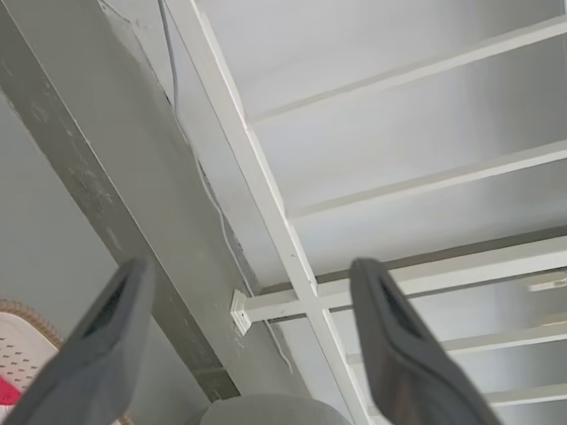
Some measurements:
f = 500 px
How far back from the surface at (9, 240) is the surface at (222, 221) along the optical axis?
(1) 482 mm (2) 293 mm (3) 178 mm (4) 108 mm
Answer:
1
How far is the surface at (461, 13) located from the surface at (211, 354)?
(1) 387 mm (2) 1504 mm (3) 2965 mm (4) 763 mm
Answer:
4
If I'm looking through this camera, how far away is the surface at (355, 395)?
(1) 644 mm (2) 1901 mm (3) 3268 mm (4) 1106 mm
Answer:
4
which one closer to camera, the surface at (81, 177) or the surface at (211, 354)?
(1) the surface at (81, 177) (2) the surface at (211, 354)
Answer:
1
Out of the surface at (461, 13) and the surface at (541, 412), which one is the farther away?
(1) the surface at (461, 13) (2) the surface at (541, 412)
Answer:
2
